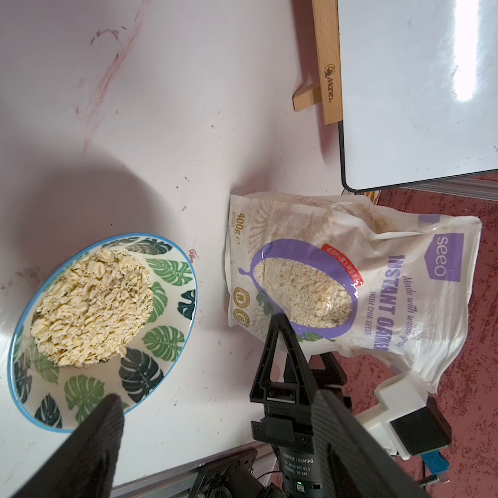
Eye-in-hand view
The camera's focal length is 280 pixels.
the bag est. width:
138 mm
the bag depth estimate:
231 mm
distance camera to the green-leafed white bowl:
168 mm
